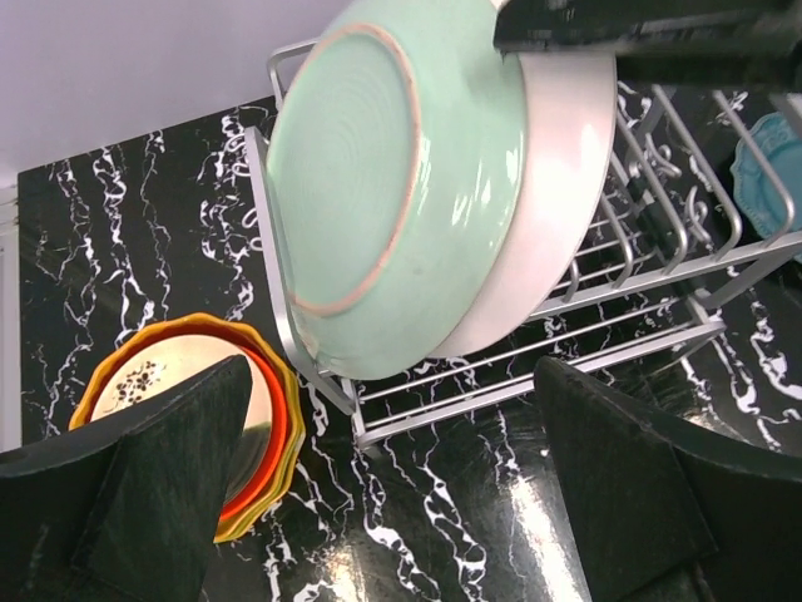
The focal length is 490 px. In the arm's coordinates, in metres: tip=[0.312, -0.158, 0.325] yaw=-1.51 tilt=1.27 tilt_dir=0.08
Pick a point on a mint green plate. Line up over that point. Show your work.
Mint green plate: pixel (396, 157)
Spot straight below the gripper: (423, 465)
Gap right in the image: about -0.001 m
Gap up in the image: about 0.093 m
Image right, in the arm's axes = (cos(yaw), sin(yaw)) = (cos(-1.51), sin(-1.51)) = (0.061, -0.998)
Image up, in the arm's axes = (-sin(yaw), cos(yaw)) = (0.998, 0.061)
Move = gap right * image right + gap up * image up = -0.001 * (0.061, -0.998) + 0.093 * (0.998, 0.061) = (0.093, 0.007) m
Goal = tip + move = (0.312, -0.158) + (0.093, 0.007) = (0.405, -0.151) m
Distance to move = sqrt(0.093^2 + 0.007^2) = 0.093 m
Lined up already (within 0.02 m)? 0.093 >= 0.02, so no
